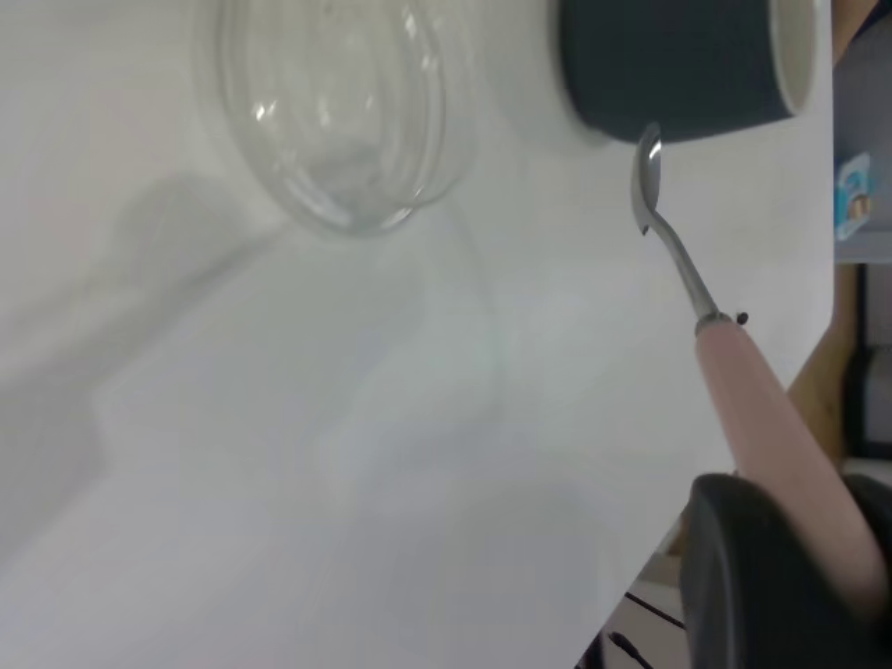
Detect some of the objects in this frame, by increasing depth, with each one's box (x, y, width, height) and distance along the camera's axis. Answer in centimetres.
- clear glass bowl: [215, 0, 260, 236], 26.8 cm
- dark gray cup: [559, 0, 259, 142], 33.6 cm

